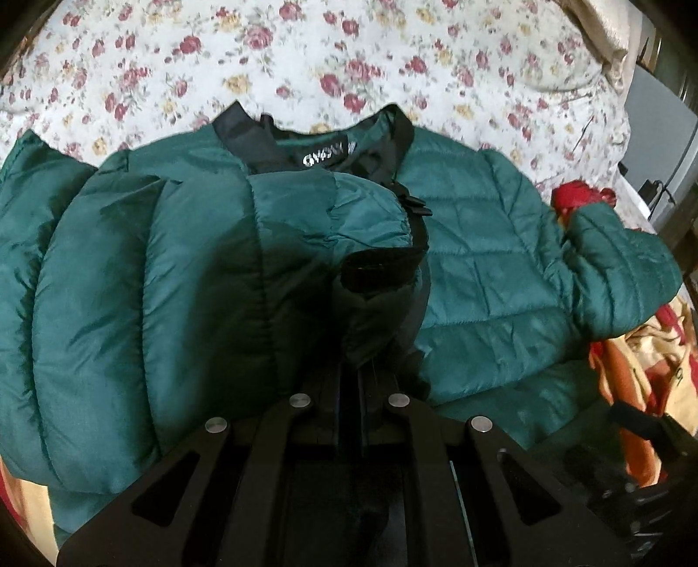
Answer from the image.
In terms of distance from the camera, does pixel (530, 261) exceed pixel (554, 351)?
yes
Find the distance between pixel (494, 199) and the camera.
approximately 210 mm
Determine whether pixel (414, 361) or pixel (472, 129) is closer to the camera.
pixel (414, 361)
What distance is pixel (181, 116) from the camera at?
approximately 189 mm
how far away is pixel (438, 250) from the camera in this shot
approximately 189 mm
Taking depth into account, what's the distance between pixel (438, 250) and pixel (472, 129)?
approximately 195 mm
